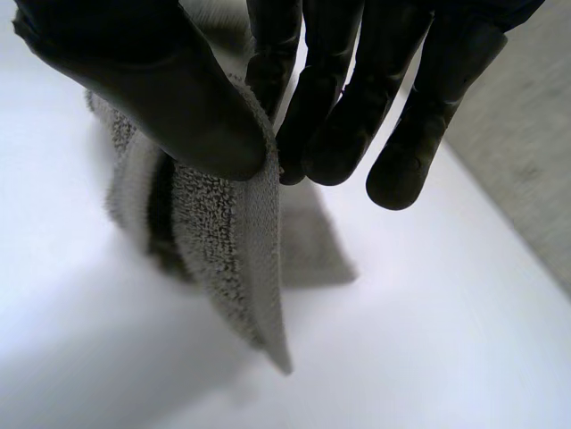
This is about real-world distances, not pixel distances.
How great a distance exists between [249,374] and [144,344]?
0.079 m

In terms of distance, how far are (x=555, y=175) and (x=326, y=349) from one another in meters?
0.478

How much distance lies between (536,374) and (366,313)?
0.240 meters

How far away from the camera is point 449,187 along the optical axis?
21.90 inches

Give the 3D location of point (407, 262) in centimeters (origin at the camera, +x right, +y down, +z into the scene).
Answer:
(14.9, 6.1, 41.9)

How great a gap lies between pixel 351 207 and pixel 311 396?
223 mm

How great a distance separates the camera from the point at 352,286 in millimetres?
359

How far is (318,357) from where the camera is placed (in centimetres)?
29.6

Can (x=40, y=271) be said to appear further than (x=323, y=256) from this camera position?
No

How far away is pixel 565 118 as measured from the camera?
1.696ft

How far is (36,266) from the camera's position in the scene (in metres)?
0.236

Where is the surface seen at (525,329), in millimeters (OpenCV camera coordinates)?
(312, 151, 446)

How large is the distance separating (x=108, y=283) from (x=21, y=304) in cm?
5.1

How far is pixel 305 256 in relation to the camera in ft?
1.165

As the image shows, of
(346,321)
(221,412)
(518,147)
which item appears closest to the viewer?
(221,412)

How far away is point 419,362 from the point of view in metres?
0.336

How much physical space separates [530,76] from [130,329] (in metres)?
0.643

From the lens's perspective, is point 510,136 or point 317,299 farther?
point 510,136

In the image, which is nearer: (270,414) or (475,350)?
(270,414)

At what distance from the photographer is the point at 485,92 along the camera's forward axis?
0.588 meters

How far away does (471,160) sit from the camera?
0.617 metres

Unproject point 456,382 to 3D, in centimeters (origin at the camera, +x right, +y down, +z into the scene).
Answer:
(17.0, 16.8, 34.1)

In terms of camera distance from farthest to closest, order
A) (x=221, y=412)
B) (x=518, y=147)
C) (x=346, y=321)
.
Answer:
1. (x=518, y=147)
2. (x=346, y=321)
3. (x=221, y=412)
